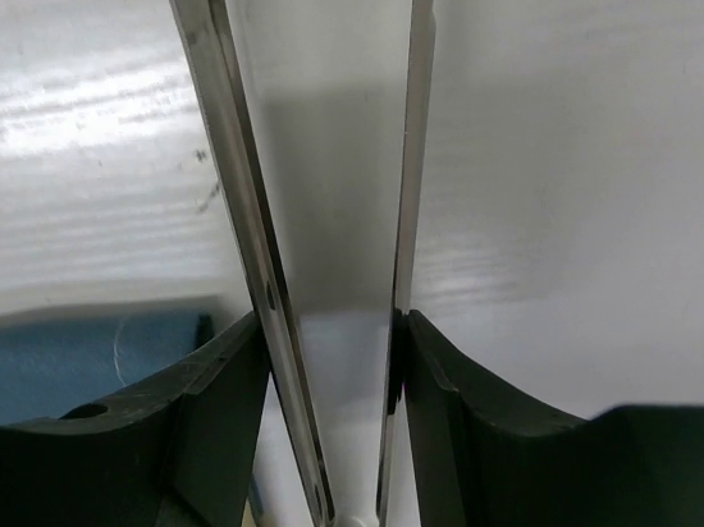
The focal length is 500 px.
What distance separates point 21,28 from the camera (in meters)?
0.117

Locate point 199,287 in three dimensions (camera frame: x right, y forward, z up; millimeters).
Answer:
(-45, 147, -7)

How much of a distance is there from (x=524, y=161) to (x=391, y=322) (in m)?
0.060

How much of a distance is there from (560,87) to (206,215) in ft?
0.329

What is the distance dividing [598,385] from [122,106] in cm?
17.0

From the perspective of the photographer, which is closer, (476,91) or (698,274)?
(476,91)

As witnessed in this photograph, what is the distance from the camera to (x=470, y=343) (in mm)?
160

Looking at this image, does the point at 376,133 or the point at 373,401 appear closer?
the point at 376,133

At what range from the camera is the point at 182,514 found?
0.255 feet

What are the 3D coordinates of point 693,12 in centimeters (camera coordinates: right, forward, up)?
(8.6, 12.3, 6.3)

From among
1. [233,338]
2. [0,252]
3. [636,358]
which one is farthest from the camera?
[636,358]

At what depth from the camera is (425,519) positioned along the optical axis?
0.101 meters

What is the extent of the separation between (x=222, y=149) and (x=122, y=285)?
51 millimetres

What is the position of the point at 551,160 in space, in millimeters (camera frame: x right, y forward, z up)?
(55, 137, 28)

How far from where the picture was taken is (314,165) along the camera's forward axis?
0.441 feet

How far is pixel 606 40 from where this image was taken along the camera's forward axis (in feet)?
0.410

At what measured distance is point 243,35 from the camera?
0.395 ft

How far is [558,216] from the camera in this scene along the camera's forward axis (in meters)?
0.144

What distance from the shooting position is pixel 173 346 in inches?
5.49

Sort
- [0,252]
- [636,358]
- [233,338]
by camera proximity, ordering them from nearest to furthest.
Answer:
[233,338] → [0,252] → [636,358]

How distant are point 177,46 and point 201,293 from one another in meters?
0.067

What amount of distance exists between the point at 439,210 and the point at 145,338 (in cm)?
9.0

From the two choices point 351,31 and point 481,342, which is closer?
point 351,31
